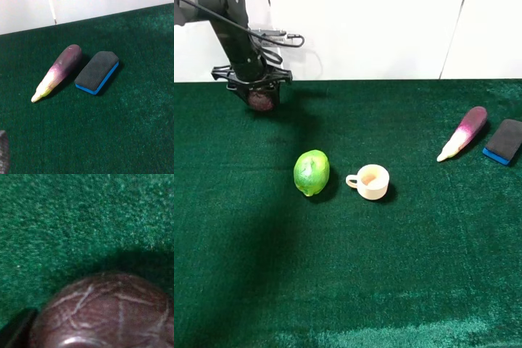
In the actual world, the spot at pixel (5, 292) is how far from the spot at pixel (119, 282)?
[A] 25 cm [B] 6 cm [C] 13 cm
[B]
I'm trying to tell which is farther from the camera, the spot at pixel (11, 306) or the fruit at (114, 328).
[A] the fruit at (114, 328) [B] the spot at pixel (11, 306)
[B]
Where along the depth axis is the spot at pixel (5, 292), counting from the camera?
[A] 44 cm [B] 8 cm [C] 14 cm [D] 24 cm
[C]
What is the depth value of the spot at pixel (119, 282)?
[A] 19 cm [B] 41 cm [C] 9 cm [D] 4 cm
[C]
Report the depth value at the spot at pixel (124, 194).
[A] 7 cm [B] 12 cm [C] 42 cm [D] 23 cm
[B]
